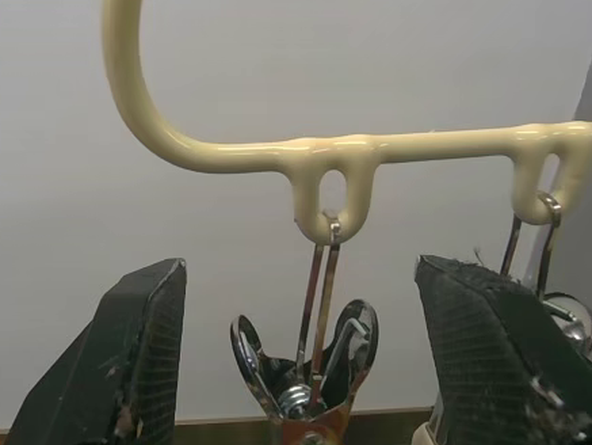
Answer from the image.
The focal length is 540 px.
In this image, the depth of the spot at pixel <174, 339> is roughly 8.9 centimetres.
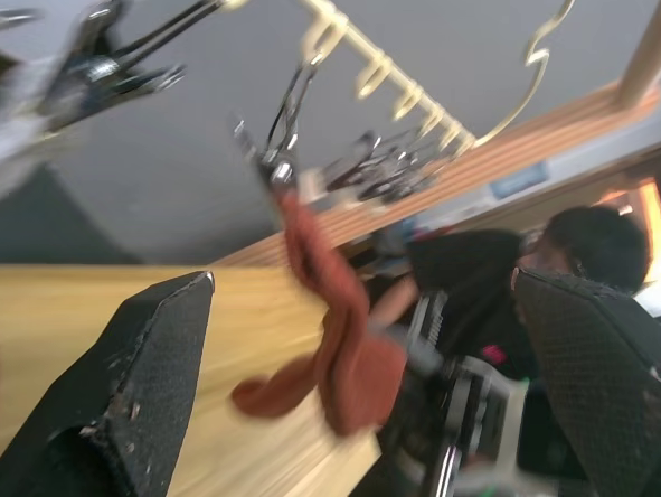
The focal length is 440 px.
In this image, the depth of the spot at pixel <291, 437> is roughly 47.2 centimetres.
